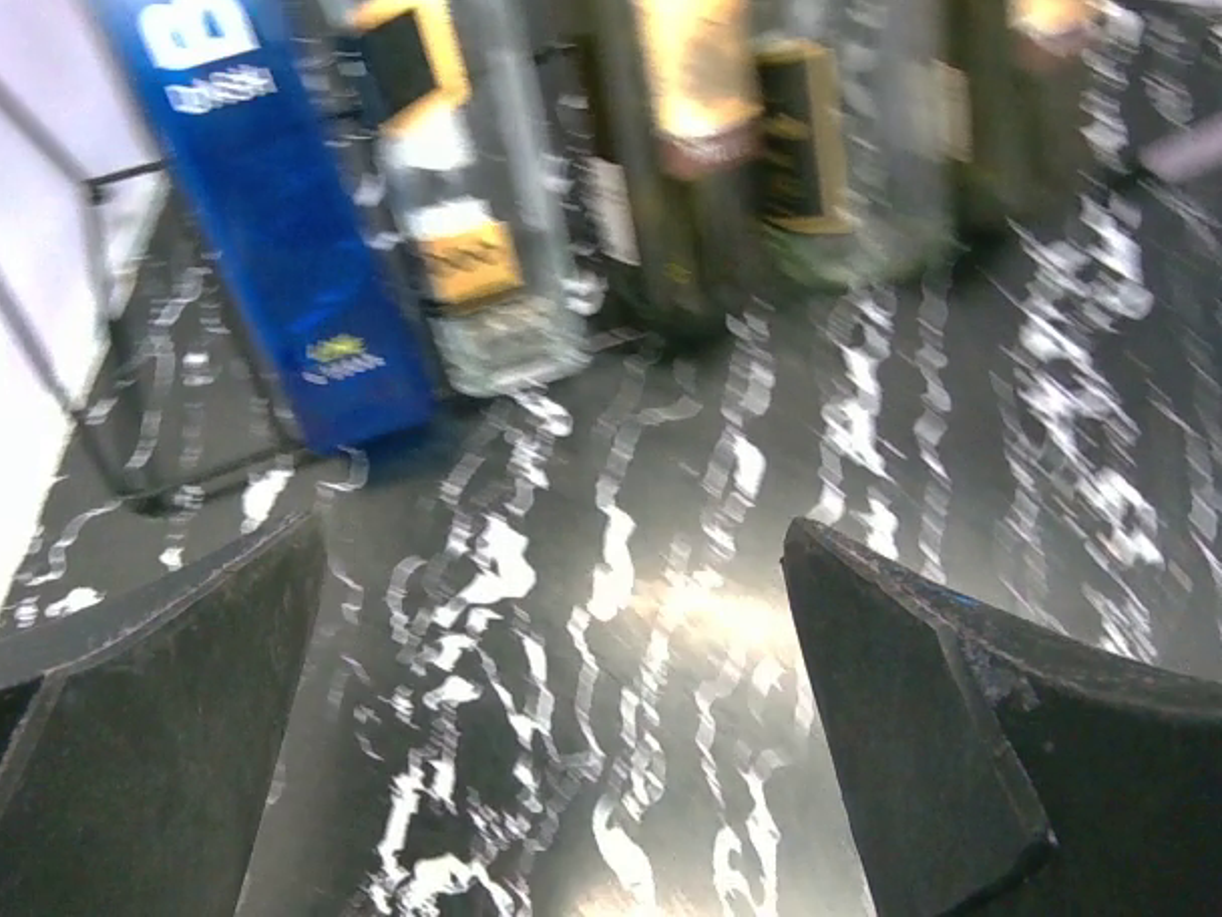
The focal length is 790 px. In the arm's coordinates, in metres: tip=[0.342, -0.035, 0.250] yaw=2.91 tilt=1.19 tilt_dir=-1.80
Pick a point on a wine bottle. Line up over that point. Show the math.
Wine bottle: pixel (656, 21)
Where the gripper would land: (556, 635)
Offset right in the picture ≈ 0.037 m
Offset up in the picture ≈ 0.219 m
Picture right, in the arm's axes = (cos(yaw), sin(yaw)) = (cos(2.91), sin(2.91)) = (-0.973, 0.230)
Picture up, in the arm's axes = (-sin(yaw), cos(yaw)) = (-0.230, -0.973)
Move = offset right × picture right + offset up × picture up = 0.037 × (-0.973, 0.230) + 0.219 × (-0.230, -0.973) = (-0.086, -0.205) m
Goal = tip + move = (0.342, -0.035) + (-0.086, -0.205) = (0.256, -0.240) m
Length of the move = √((-0.086)² + (-0.205)²) = 0.222 m
Already lined up (within 0.02 m)? 0.222 ≥ 0.02, so no
